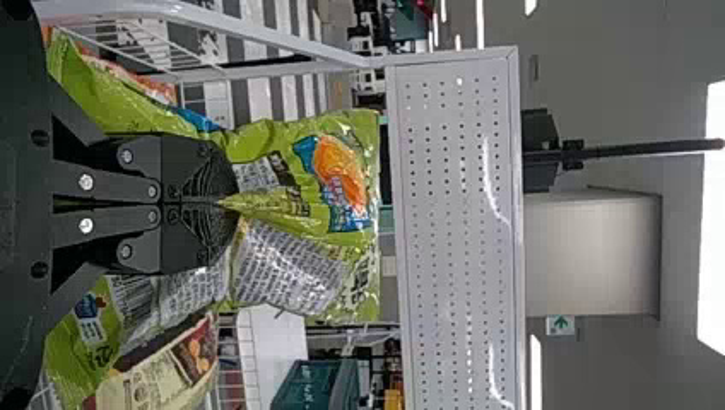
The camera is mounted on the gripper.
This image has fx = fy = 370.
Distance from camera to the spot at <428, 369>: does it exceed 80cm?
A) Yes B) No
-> B
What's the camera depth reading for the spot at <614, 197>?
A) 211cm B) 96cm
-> A
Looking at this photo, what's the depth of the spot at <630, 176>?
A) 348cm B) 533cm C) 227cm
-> C
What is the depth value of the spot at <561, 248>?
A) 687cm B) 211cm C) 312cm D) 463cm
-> B
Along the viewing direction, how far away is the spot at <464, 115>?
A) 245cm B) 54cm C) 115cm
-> B
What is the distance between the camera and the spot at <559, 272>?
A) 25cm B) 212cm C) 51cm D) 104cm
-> B
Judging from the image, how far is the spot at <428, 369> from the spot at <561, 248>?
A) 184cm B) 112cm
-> A
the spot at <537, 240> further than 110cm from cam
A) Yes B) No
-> A
